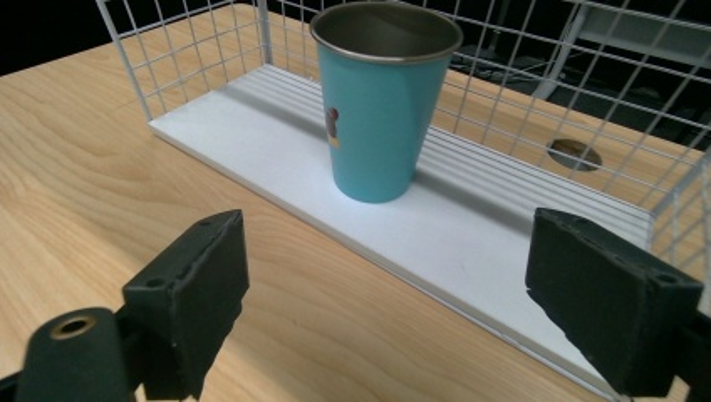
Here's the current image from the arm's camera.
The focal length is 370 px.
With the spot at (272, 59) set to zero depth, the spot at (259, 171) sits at -15 cm.
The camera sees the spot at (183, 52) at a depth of 47 cm.
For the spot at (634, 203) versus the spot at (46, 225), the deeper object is the spot at (634, 203).
